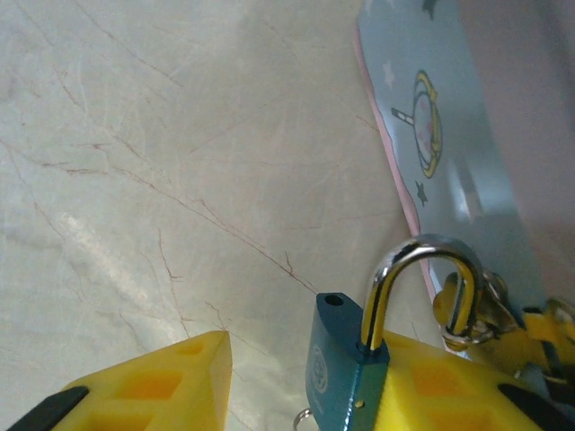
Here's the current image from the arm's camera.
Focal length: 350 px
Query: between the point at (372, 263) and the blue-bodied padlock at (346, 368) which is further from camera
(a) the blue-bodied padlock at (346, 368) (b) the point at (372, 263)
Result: b
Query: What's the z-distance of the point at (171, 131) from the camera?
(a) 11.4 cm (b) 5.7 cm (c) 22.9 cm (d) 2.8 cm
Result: a
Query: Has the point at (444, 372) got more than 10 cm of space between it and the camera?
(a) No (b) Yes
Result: a
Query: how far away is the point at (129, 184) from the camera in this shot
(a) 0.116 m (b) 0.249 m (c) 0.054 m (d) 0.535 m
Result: a
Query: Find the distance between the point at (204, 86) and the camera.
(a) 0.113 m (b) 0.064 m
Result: a
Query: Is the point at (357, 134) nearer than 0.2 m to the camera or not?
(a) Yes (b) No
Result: a
